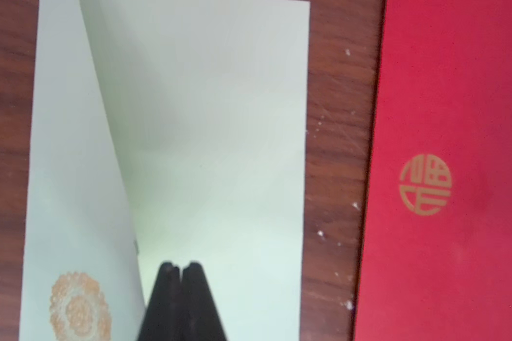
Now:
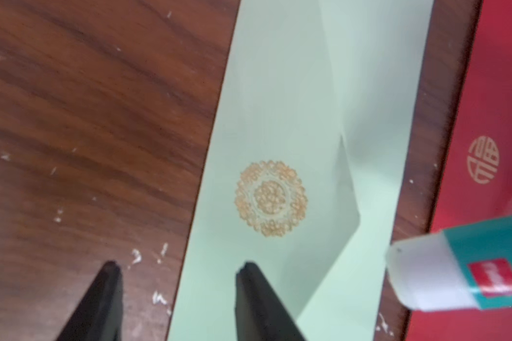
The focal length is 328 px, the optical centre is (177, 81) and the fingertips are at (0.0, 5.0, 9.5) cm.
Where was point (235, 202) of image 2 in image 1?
[51, 321]
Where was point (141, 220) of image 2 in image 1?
out of view
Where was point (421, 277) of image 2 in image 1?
out of view
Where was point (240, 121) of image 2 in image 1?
[47, 227]
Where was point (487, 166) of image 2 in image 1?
[434, 191]
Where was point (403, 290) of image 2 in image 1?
out of view
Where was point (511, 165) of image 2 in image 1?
[473, 182]
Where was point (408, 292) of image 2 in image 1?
out of view
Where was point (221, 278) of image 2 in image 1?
out of view
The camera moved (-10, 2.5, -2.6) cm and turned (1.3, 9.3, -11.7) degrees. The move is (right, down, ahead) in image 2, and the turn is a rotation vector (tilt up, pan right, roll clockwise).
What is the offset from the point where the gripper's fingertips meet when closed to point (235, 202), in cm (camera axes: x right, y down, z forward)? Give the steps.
Same point in image 1: (51, 321)
Lens distortion: small
Corrected for the turn = (51, 321) rotated by (-1.3, -9.3, 11.7) degrees = (-72, 316)
Shift in x = -72 - 235 = -307 px
Pixels from centre = -72 - 177 = -249 px
Depth = (focal length * move right - pixels from centre * move ahead) / shift = (328 * (-10) - (-249) * (-2.6)) / (-307) = (-3280 - 647.4) / (-307) = -3927.4 / (-307) = 12.8 cm
Right of the camera ~ 2.3 cm
Down from the camera ~ 4.4 cm
From the fingertips = (right, down, depth) - fingertips = (2.3, 4.4, 12.8) - (0.0, 5.0, 9.5) = (2.3, -0.6, 3.3) cm
Would the fingertips close on that exact spot? no
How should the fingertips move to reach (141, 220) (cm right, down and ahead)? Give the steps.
Same point in image 1: out of view, so can't triangulate
Depth ~ 12.5 cm
Right of the camera ~ -1.4 cm
Down from the camera ~ 4.9 cm
From the fingertips = (right, down, depth) - fingertips = (-1.4, 4.9, 12.5) - (0.0, 5.0, 9.5) = (-1.4, -0.1, 3.0) cm
Would the fingertips close on that exact spot? no
